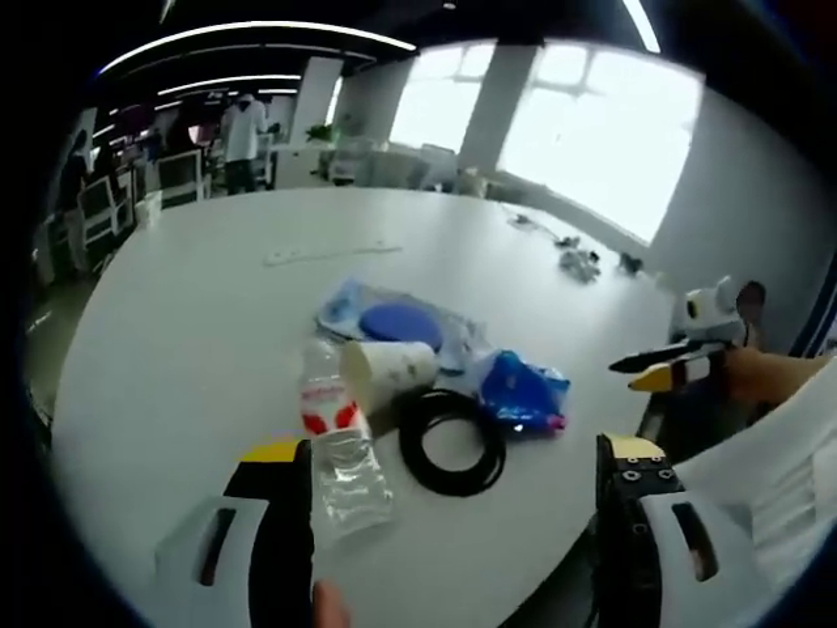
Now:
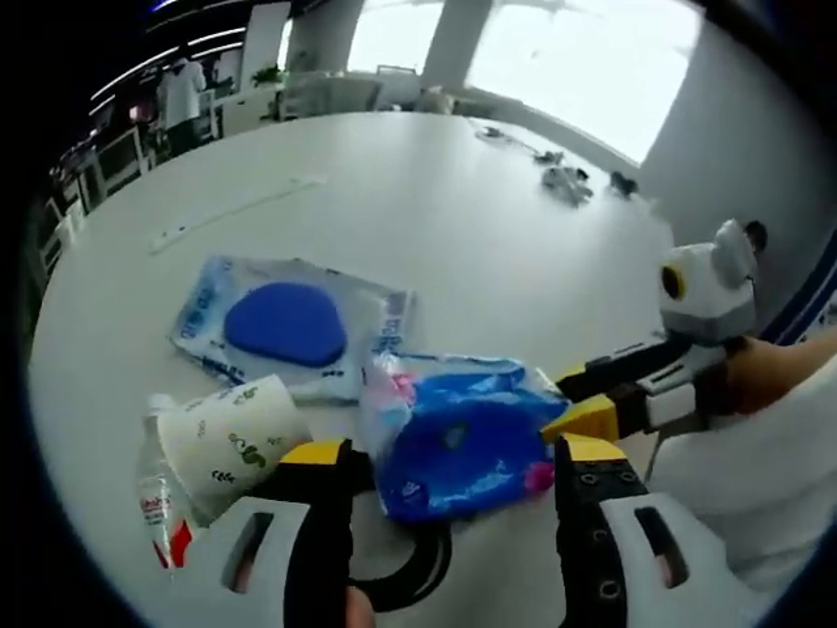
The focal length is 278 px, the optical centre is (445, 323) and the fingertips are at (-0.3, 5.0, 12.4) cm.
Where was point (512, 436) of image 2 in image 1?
[540, 395]
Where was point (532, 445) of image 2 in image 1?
[552, 404]
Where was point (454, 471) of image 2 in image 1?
[511, 402]
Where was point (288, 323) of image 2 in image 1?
[407, 327]
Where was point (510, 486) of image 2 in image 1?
[540, 419]
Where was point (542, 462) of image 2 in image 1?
[557, 416]
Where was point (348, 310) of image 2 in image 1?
[442, 327]
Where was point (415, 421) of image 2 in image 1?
[496, 367]
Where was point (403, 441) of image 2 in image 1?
[490, 376]
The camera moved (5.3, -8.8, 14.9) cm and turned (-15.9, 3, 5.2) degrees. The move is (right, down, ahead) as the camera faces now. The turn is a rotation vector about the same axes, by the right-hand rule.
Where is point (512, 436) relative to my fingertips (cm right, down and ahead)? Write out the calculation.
In image 1: (540, 395)
Lens distortion: small
Without the rotation = (540, 395) rotated by (15.9, -3, -5.2) degrees = (524, 308)
Shift in y = 308 - 436 = -128 px
Pixels from centre = 308 - 323 = -15 px
Depth = (focal length * move down - pixels from centre * move ahead) / shift = (278 * (-8.8) - (-15) * 14.9) / (-128) = (-2446.4 - (-223.5)) / (-128) = -2222.9 / (-128) = 17.4 cm
Right of the camera ≈ 4.5 cm
Down from the camera ≈ 7.7 cm
From the fingertips = (right, down, depth) - fingertips = (4.5, 7.7, 17.4) - (-0.3, 5.0, 12.4) = (4.8, 2.7, 5.0) cm
Between the fingers? no
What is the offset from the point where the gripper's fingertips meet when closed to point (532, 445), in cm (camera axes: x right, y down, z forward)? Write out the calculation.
In image 1: (552, 404)
Lens distortion: small
Without the rotation = (552, 404) rotated by (15.9, -3, -5.2) degrees = (535, 315)
Shift in y = 315 - 445 = -130 px
Pixels from centre = 315 - 323 = -8 px
Depth = (focal length * move down - pixels from centre * move ahead) / shift = (278 * (-8.8) - (-8) * 14.9) / (-130) = (-2446.4 - (-119.2)) / (-130) = -2327.2 / (-130) = 17.9 cm
Right of the camera ≈ 6.3 cm
Down from the camera ≈ 8.8 cm
From the fingertips = (right, down, depth) - fingertips = (6.3, 8.8, 17.9) - (-0.3, 5.0, 12.4) = (6.6, 3.8, 5.5) cm
Between the fingers? no
